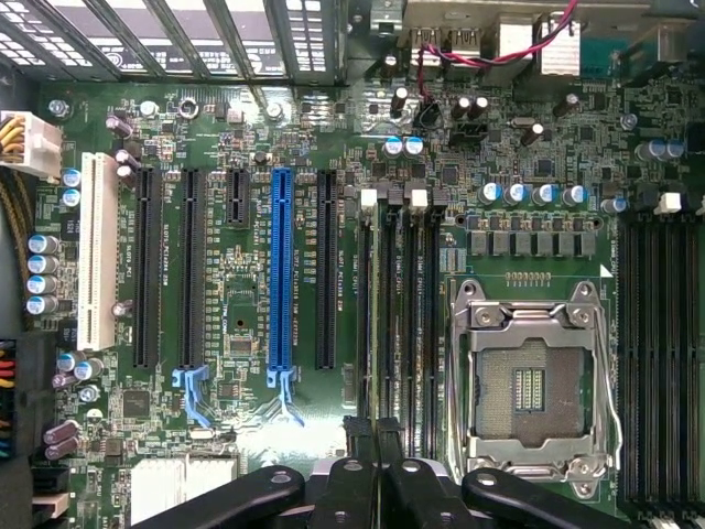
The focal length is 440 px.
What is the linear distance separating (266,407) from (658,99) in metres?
0.241

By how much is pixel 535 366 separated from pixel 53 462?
8.92 inches

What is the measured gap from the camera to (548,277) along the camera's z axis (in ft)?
0.676

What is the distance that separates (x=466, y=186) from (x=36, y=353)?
0.673 ft

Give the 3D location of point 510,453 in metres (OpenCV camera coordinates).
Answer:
(0.073, 0.085, 0.199)

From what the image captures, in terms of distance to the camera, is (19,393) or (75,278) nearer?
(19,393)

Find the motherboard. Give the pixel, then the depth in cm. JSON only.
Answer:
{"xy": [240, 290], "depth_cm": 20.2}

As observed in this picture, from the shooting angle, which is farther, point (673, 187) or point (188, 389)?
point (673, 187)

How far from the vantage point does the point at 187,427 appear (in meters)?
0.199

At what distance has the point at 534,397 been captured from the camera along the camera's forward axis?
20.2 cm

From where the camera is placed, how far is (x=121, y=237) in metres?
0.200

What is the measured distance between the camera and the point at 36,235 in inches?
7.79

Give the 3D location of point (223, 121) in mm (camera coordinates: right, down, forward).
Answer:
(-60, -70, 203)

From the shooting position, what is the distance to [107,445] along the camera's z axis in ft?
0.648

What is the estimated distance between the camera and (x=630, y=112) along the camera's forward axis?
21.0cm

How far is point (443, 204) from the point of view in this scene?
186 mm

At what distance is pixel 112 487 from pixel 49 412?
0.147ft

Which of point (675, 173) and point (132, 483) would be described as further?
point (675, 173)
